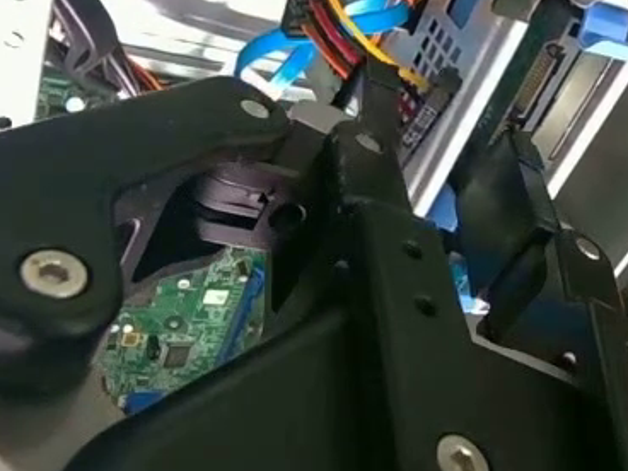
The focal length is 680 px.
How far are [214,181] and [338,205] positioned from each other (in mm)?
21

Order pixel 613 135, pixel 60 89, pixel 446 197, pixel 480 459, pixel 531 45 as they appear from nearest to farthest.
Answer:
pixel 480 459 < pixel 531 45 < pixel 446 197 < pixel 613 135 < pixel 60 89

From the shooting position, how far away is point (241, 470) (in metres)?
0.064

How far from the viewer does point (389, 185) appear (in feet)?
0.368

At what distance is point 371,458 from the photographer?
6.7 centimetres

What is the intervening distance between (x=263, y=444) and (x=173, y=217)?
51 mm

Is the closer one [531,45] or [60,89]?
[531,45]

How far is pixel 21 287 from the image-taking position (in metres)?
0.067

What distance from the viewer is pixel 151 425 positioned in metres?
0.064

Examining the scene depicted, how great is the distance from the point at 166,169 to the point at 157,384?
39.5cm

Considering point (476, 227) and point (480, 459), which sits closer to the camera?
point (480, 459)

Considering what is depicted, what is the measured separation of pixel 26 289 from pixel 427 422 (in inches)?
1.57

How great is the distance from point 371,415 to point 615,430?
0.029m

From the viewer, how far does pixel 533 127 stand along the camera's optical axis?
7.81 inches

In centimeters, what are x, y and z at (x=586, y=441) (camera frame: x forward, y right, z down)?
(8.1, 3.3, 2.5)

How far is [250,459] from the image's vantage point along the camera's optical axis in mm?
65

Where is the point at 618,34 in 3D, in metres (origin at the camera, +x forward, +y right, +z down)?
(0.176, 0.085, -0.055)

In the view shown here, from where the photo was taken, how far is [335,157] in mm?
114

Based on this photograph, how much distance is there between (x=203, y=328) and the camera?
436 millimetres

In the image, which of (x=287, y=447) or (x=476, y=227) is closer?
(x=287, y=447)

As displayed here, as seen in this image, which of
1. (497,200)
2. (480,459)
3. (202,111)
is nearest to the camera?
(480,459)

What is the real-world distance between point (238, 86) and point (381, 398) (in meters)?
0.066

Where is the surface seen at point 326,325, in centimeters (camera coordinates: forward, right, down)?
(8.3, 0.2, 1.1)
